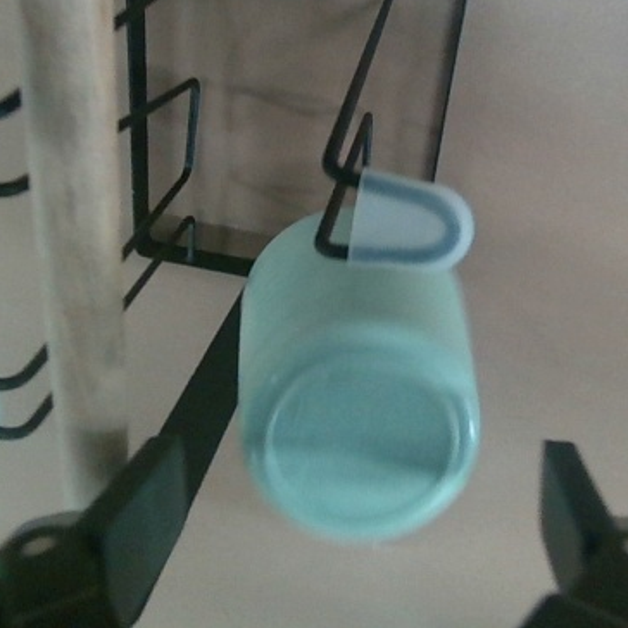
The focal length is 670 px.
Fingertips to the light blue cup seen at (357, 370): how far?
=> 1.5 inches
